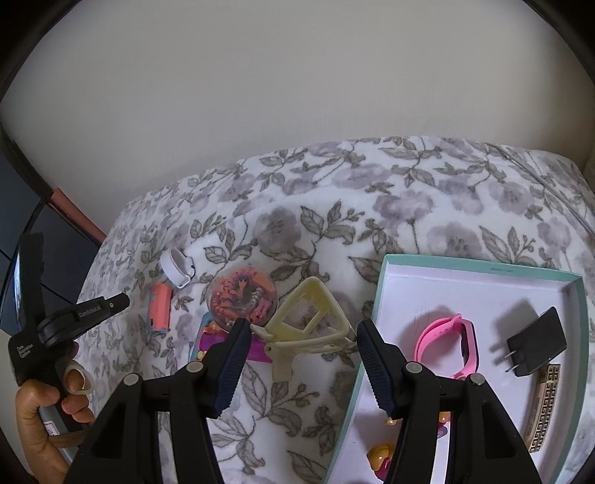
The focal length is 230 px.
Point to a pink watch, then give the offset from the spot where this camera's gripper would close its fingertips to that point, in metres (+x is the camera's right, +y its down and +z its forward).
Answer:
(450,344), offset (0.122, 0.031, 0.022)

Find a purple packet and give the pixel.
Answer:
[211,341]

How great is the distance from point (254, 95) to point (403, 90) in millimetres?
246

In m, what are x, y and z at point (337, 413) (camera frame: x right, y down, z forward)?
(0.029, 0.125, 0.158)

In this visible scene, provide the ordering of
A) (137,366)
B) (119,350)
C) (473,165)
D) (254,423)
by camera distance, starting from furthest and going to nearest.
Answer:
(119,350)
(137,366)
(473,165)
(254,423)

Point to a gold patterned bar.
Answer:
(544, 401)

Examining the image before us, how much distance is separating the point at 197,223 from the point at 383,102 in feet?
1.195

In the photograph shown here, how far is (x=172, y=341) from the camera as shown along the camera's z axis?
0.832ft

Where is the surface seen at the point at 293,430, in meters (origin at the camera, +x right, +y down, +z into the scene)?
(-0.007, 0.146, 0.161)

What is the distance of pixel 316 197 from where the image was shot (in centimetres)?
28.4

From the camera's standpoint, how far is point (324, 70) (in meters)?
0.255

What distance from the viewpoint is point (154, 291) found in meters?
0.277

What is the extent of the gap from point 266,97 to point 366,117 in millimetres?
173

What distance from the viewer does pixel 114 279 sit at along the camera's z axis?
40.2 cm

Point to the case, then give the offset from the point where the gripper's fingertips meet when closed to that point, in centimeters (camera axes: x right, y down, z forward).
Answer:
[160,306], offset (-19.3, 2.4, 13.5)

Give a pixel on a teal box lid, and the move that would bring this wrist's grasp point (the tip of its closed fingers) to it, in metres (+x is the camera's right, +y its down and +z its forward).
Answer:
[483,295], offset (0.162, -0.006, 0.027)

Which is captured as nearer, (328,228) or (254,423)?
(254,423)

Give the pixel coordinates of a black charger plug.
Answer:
[536,339]

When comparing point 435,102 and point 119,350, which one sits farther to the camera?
point 119,350

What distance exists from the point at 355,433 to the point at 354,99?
41.8 cm

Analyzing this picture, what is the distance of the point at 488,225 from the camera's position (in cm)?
18.5

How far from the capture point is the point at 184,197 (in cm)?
43.5

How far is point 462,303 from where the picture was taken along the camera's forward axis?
0.162 m
